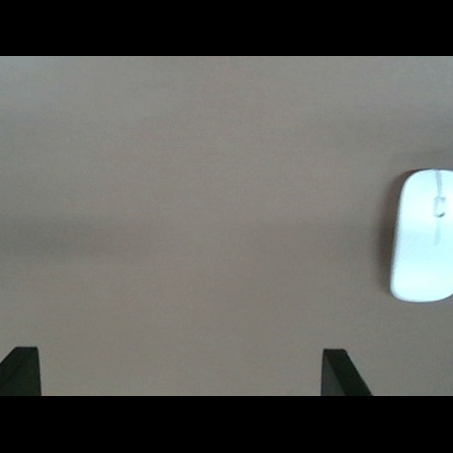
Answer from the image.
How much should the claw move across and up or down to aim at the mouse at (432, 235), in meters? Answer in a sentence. Shift it 0.184 m to the right and 0.011 m up.
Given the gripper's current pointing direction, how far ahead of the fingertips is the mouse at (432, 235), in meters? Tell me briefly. Something like 0.212 m.
